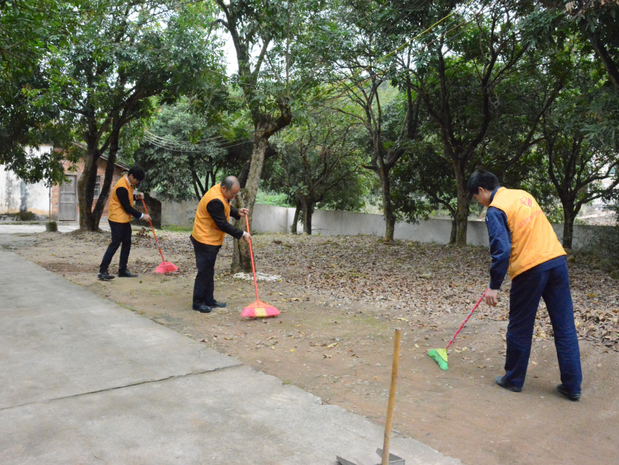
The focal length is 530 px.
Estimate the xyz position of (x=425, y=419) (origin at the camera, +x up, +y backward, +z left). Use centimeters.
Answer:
(-126, -357, -79)

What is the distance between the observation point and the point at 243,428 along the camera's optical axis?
3.25m

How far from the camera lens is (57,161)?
1843 centimetres

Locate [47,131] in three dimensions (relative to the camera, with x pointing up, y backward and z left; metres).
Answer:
(3.18, -16.91, 8.24)

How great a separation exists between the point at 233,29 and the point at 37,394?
718 centimetres

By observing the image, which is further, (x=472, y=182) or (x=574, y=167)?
(x=574, y=167)

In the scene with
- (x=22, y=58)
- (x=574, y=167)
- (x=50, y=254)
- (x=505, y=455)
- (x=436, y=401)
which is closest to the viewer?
(x=505, y=455)

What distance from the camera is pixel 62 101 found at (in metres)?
12.8

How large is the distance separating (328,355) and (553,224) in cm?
1374

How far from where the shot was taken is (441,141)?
15580mm

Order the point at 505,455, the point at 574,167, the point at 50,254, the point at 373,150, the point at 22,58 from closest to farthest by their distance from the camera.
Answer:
the point at 505,455 → the point at 22,58 → the point at 50,254 → the point at 574,167 → the point at 373,150

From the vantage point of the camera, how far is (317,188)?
21.8 meters

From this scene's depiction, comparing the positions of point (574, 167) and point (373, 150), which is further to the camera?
point (373, 150)

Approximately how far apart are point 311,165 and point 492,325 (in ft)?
51.9

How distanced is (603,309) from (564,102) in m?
4.98

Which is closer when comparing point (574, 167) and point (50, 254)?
point (50, 254)

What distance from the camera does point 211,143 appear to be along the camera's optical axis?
77.5 ft

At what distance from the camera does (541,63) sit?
12535mm

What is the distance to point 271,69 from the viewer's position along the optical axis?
9580 millimetres

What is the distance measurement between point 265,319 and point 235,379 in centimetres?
202

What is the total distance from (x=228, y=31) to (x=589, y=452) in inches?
338

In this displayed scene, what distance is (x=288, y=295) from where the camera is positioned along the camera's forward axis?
768cm

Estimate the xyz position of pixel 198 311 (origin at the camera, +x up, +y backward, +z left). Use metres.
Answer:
(-0.96, -6.45, 1.34)
